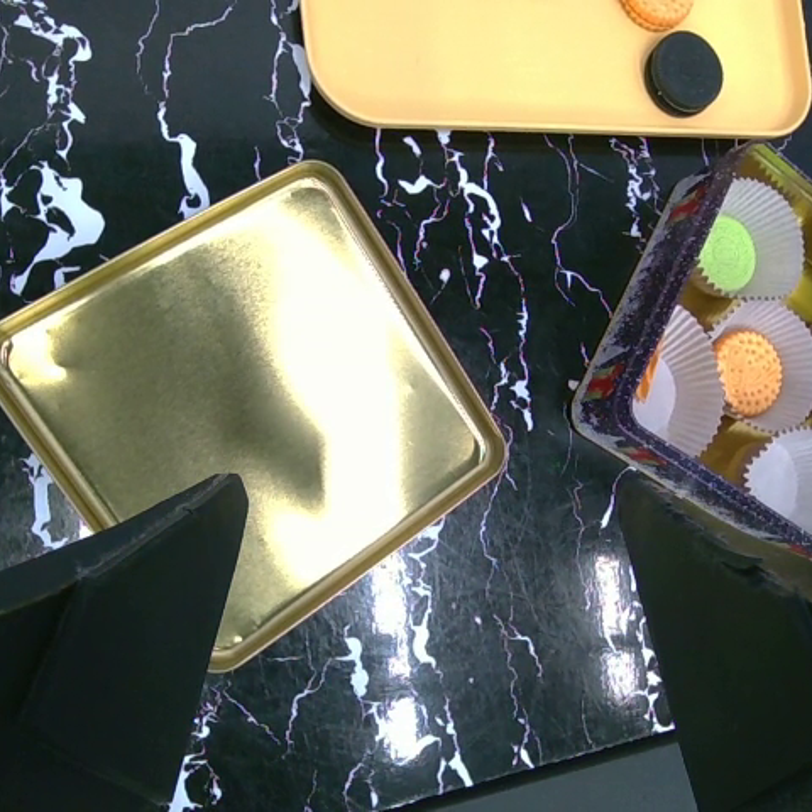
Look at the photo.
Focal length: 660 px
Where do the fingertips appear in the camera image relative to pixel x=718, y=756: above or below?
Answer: Above.
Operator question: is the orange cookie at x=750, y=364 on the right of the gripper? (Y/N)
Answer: Y.
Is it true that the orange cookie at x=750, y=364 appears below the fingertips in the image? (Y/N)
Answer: N.
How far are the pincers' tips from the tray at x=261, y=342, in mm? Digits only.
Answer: 185
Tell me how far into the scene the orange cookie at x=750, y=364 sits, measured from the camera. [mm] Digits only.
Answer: 370
